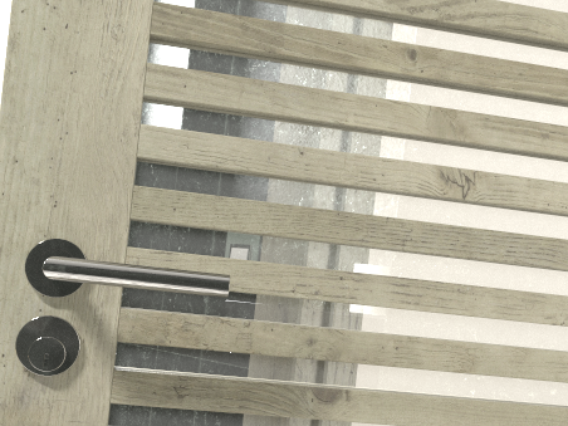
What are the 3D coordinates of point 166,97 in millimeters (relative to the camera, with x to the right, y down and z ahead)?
(-123, -122, 1209)

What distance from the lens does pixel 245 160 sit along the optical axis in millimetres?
1215

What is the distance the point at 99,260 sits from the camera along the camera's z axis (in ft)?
3.91

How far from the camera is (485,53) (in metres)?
1.28

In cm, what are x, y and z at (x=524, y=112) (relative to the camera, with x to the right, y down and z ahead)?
(28, -12, 128)

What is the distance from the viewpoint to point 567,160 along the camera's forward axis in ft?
4.20

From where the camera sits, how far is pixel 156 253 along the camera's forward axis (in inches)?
47.2

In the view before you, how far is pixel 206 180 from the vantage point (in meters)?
1.23

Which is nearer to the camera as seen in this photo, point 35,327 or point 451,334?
point 35,327

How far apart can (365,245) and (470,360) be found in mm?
179

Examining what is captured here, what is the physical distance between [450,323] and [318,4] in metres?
0.39

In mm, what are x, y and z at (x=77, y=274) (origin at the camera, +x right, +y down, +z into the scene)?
(-200, 61, 1105)

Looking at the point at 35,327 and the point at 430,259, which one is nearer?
the point at 35,327

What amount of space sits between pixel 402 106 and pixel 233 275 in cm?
27

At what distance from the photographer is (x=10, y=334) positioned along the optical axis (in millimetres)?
1177

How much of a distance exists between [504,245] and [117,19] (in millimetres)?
490

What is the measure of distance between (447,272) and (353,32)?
0.96ft

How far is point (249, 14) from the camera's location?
4.09 feet

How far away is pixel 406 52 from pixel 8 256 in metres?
0.48

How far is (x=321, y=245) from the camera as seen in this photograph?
1241 millimetres
